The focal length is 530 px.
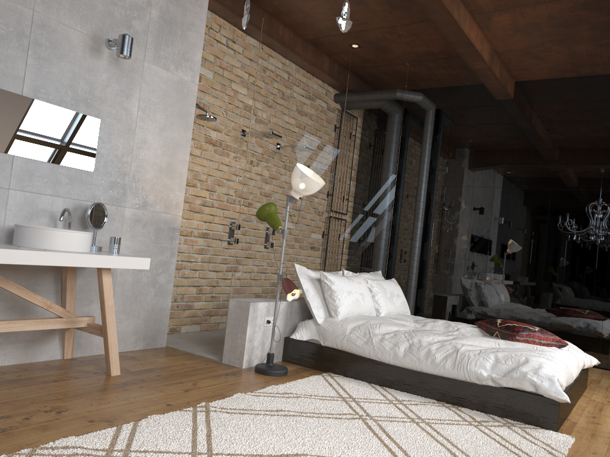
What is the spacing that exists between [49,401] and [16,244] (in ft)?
3.08

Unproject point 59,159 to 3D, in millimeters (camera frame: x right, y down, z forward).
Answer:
(-1633, -461, 3511)

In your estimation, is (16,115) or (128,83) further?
(128,83)

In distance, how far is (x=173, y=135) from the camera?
432 centimetres

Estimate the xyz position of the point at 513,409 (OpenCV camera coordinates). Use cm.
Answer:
(133, 115, 336)

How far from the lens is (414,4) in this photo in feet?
16.4

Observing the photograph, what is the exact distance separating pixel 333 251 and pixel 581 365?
2.39 metres

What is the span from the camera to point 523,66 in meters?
6.20

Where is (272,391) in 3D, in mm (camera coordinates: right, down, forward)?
(-208, 1044, 3384)

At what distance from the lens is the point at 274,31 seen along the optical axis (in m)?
4.31

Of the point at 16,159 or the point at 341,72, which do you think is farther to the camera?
the point at 341,72

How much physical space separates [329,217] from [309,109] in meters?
1.08

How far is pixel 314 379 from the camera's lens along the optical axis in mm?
3838

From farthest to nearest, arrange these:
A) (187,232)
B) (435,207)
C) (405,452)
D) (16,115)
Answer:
(435,207) → (187,232) → (16,115) → (405,452)

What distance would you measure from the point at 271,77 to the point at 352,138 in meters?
1.46

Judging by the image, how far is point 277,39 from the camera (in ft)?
14.3

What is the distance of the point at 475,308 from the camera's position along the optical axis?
22.0 ft

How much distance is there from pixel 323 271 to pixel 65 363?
2.18 m

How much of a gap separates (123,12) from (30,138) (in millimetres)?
1202

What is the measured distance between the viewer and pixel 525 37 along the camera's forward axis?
5433 mm

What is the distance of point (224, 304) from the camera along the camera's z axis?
5624mm

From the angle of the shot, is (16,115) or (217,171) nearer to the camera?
(16,115)

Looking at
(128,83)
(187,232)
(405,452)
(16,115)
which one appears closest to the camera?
(405,452)
